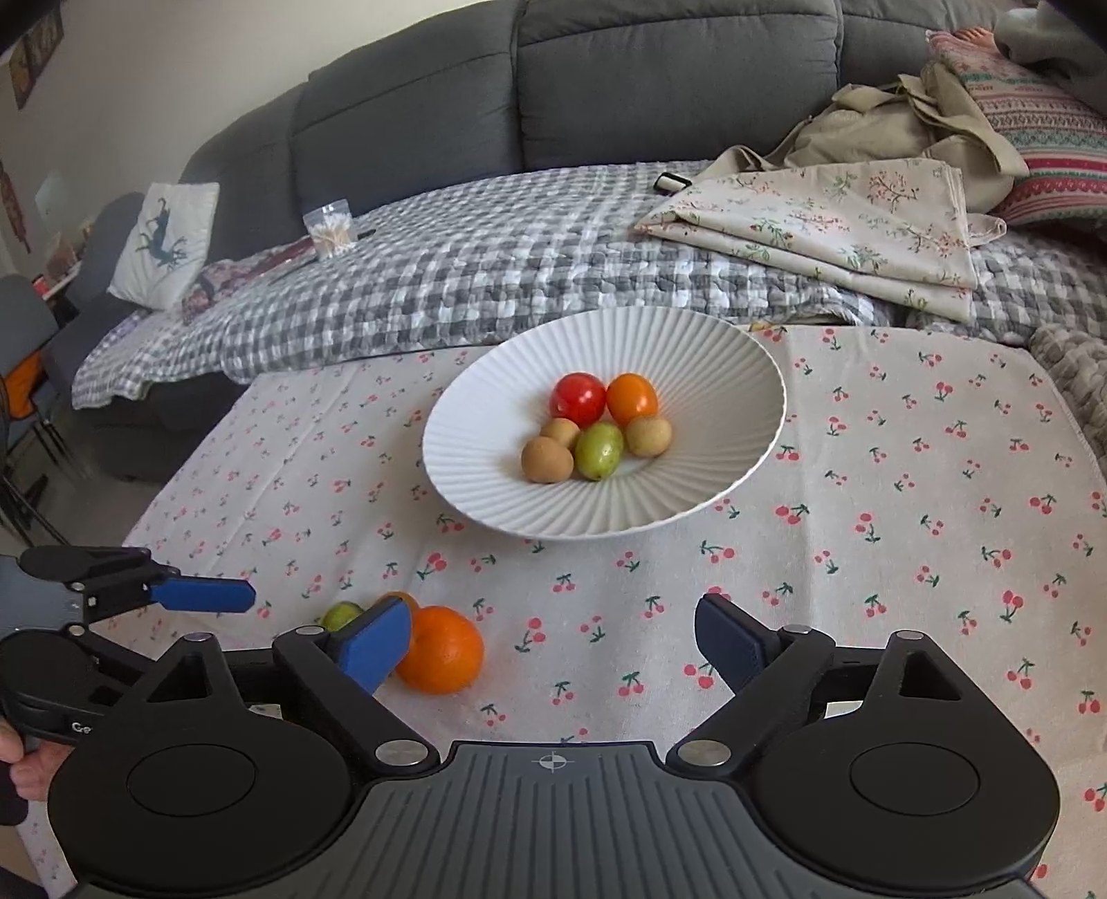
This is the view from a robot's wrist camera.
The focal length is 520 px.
Input: To bring the cherry-print cloth @ (x=932, y=491) to the red tomato @ (x=578, y=397), is the motion to the right or to the left in the image?
Output: left
Input: Would a 0.76 inches gap between the fingers be too small for the red tomato @ (x=578, y=397)? Reply YES or NO.
Output: YES
Input: With the cherry-print cloth @ (x=932, y=491) as reference, answer right or left: where is the white ribbed bowl @ (x=720, y=388) in the image?
Output: left
Input: To put the cherry-print cloth @ (x=932, y=491) where the orange tomato @ (x=632, y=397) is, should it go right or left in the photo?
Output: left
